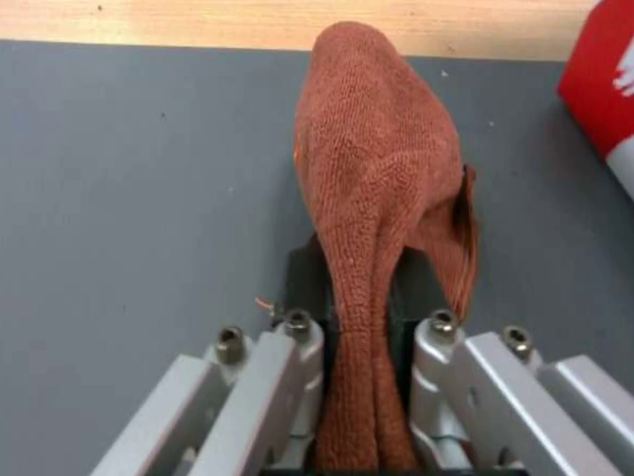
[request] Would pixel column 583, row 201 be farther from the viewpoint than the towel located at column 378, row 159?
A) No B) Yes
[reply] B
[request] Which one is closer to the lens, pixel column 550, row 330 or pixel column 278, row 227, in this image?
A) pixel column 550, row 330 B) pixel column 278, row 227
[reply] A
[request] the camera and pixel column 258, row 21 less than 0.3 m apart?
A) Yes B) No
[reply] B
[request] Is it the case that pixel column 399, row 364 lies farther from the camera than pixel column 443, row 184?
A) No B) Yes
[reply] A
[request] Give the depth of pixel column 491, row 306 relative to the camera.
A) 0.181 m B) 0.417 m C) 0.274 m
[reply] A
